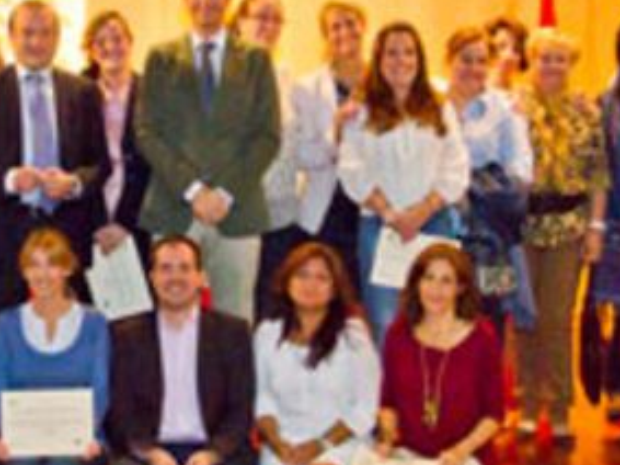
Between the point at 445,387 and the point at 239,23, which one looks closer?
the point at 445,387

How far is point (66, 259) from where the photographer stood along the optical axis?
555 cm

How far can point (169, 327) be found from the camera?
5685 millimetres

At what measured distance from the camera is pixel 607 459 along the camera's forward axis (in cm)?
650

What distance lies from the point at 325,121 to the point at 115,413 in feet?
4.54

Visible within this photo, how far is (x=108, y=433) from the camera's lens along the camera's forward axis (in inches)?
225

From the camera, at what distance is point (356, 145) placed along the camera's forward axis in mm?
6282

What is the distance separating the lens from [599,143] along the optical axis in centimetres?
648

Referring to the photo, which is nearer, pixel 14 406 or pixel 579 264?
pixel 14 406

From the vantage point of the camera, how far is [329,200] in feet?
21.2

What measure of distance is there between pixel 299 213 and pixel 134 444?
1197mm

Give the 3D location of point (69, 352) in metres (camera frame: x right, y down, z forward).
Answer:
(-0.74, 0.37, 5.65)

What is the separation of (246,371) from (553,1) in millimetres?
5776

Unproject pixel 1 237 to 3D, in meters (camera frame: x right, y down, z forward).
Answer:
(-1.02, 0.02, 6.00)

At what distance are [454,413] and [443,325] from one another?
10.6 inches

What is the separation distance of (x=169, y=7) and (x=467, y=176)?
16.5 ft

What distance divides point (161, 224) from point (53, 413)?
86 cm

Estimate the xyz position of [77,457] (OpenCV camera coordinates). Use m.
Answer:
(-0.71, 0.69, 5.61)

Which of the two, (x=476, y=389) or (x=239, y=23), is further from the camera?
(x=239, y=23)

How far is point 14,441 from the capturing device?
5541 mm

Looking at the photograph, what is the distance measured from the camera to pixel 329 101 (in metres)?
6.49
